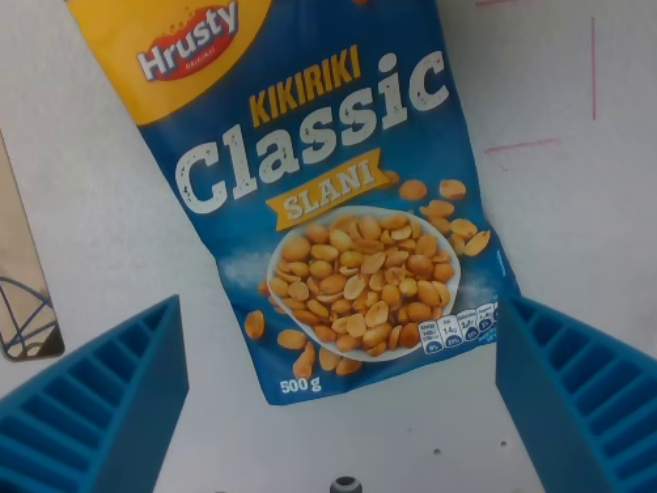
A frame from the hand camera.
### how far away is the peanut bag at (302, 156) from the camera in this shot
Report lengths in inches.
13.4 inches

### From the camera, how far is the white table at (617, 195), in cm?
38.7 centimeters

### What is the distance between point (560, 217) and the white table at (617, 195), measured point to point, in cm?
2.8 centimeters

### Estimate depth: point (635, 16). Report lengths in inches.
13.9 inches

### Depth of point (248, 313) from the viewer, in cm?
38.9 centimeters

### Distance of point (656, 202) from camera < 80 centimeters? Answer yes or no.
Yes

